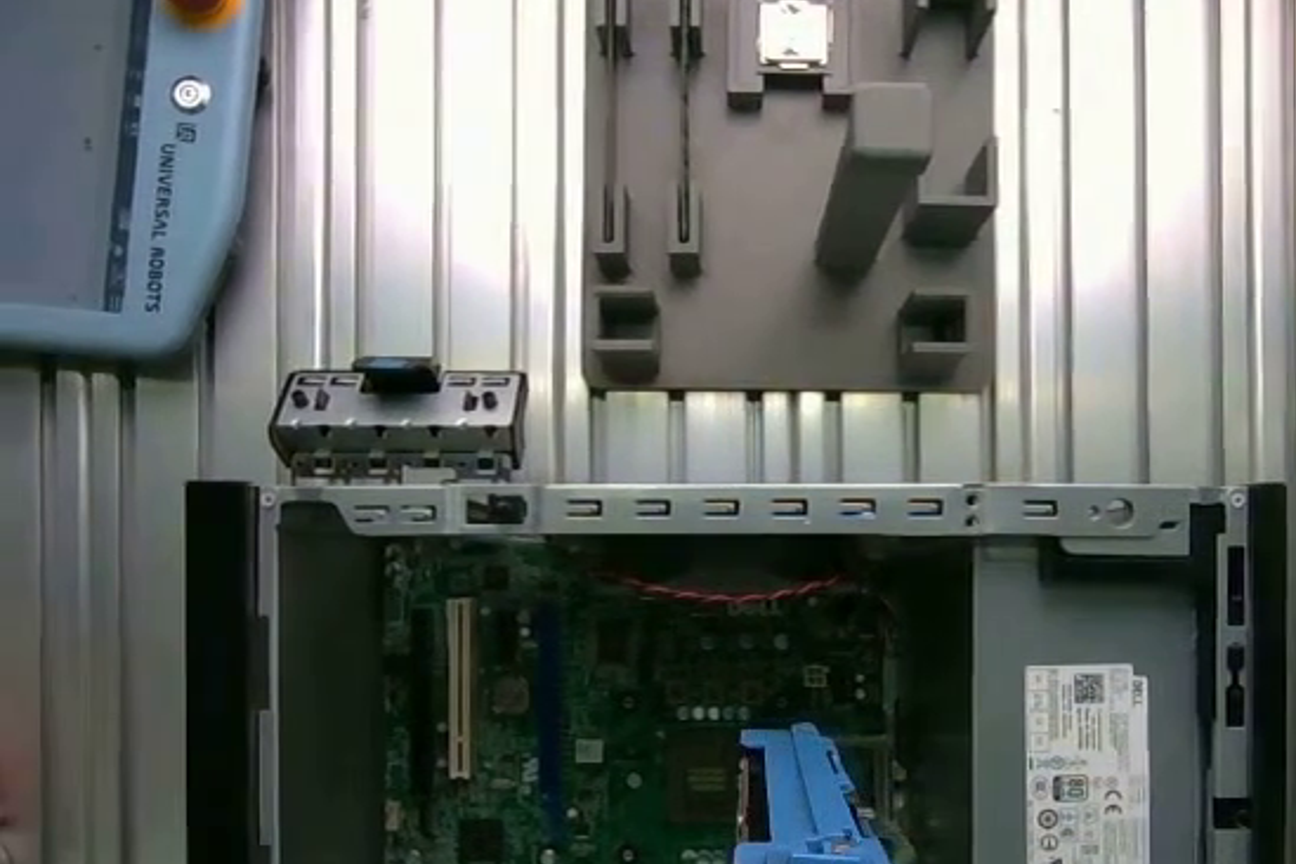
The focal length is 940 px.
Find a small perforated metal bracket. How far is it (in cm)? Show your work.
Location: (400, 419)
Edges: (270, 421), (520, 421)
Apparent size = 520 - 270 = 250 px
Real size: about 9.1 cm
Depth = focal length * real size / apparent size = 940 * 9.1 / 250 = 34.2 cm
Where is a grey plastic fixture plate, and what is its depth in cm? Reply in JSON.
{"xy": [792, 232], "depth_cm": 46.8}
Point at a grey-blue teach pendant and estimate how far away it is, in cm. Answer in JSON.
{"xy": [105, 185], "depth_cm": 43.6}
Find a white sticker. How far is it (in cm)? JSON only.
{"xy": [1084, 784], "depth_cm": 31.9}
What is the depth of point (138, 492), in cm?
46.6
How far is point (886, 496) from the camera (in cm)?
30.2
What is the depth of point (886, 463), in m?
0.47
